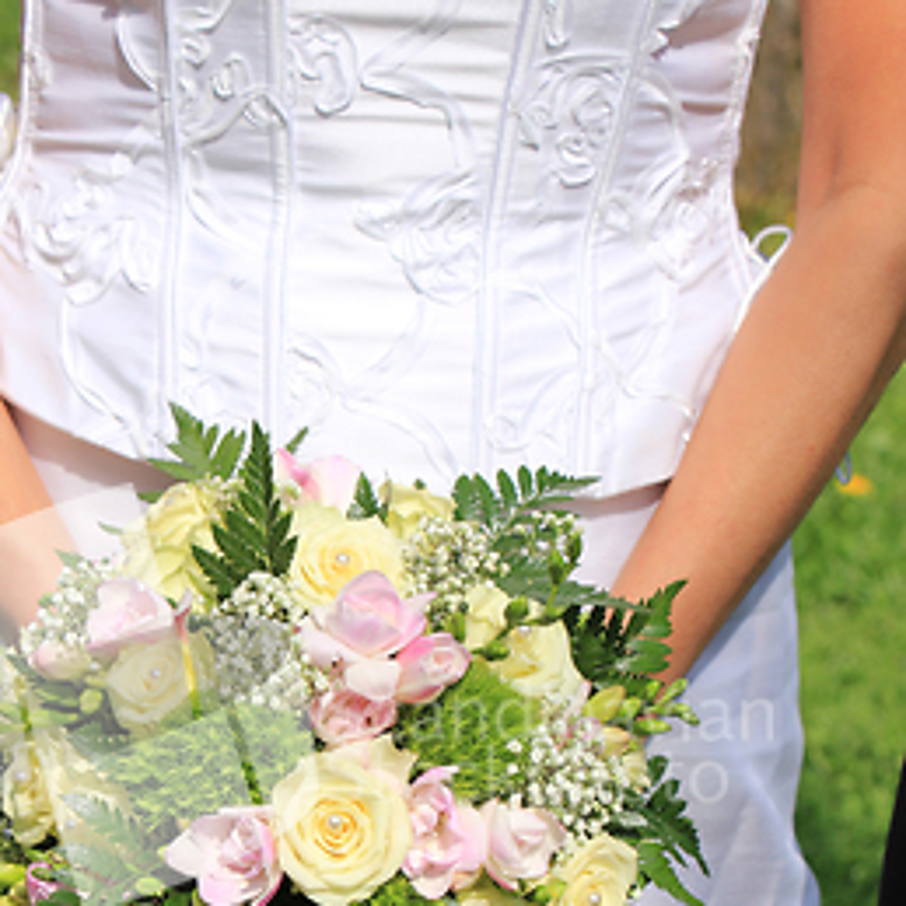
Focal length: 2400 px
Query: Which is farther away in this picture, the point at <110, 148> or the bridal bouquet at <316, 837>?
A. the point at <110, 148>
B. the bridal bouquet at <316, 837>
Result: A
Query: Which is further off, the point at <281, 404> or the cream rose at <341, 823>?
A. the cream rose at <341, 823>
B. the point at <281, 404>
Result: B
Query: Of the two, the point at <446, 180> and the point at <57, 652>, which is closest to the camera?
A. the point at <57, 652>
B. the point at <446, 180>
Result: A
Query: What's the straight distance from the cream rose at <341, 823> over to the bridal bouquet at <316, 837>?
Result: 0.010 m
Query: Estimate the distance that separates the point at <446, 180> and the point at <57, 652>.
A. 0.314 m
B. 0.203 m
C. 0.486 m
D. 0.752 m
Result: A
